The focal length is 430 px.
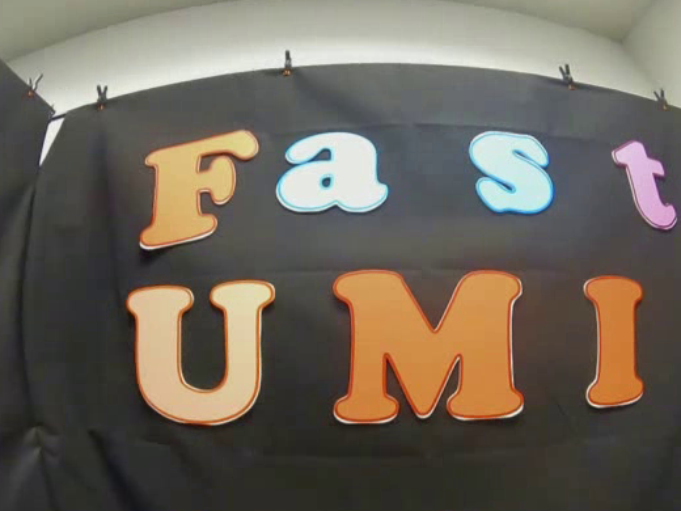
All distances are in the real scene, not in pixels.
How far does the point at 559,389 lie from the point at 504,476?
210mm

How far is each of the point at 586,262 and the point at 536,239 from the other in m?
0.12

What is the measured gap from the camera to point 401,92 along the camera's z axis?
0.97 metres

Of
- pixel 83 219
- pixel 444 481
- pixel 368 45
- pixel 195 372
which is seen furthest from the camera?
pixel 368 45

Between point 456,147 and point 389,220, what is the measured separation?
263 mm

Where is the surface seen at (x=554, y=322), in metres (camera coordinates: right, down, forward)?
(0.408, 0.126, 0.713)

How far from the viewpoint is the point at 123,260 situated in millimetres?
848

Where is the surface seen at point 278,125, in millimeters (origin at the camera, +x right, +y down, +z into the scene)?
(-140, -357, 947)

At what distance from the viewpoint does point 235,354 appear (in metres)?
0.74

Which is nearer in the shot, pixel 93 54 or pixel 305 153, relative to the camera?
pixel 305 153

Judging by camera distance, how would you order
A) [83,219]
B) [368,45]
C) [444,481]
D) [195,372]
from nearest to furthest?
[444,481], [195,372], [83,219], [368,45]

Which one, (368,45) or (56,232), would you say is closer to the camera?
(56,232)

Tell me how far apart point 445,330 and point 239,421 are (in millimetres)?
426

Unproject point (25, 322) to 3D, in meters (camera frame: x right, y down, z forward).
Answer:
(-0.667, 0.126, 0.697)

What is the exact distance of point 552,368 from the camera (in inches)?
26.87

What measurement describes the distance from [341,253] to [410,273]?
138 mm

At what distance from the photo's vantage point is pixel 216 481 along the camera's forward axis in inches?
25.87

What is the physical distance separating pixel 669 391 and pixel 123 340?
1.16 meters

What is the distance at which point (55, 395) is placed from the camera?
0.67 meters

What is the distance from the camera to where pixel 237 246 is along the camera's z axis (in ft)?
2.71

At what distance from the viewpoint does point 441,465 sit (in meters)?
0.64

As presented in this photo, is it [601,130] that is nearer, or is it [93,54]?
[601,130]

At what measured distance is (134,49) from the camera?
1.58 metres
